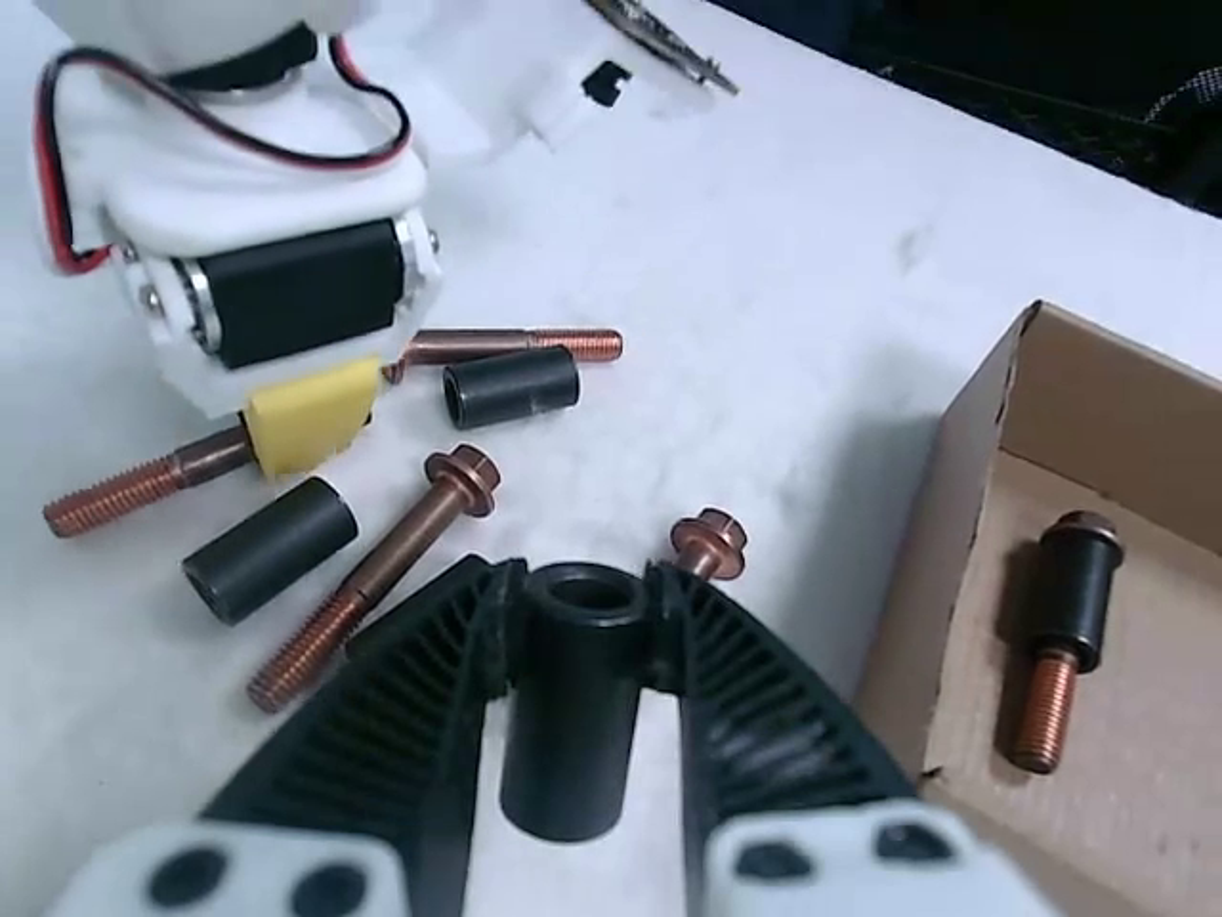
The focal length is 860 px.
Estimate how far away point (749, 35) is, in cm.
41.2
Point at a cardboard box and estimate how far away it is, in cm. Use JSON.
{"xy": [1075, 419], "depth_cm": 25.1}
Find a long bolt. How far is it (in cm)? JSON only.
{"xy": [455, 344], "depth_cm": 24.0}
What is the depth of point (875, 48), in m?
0.488
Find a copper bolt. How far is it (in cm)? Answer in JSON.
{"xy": [464, 478], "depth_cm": 21.1}
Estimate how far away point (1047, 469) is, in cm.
26.8
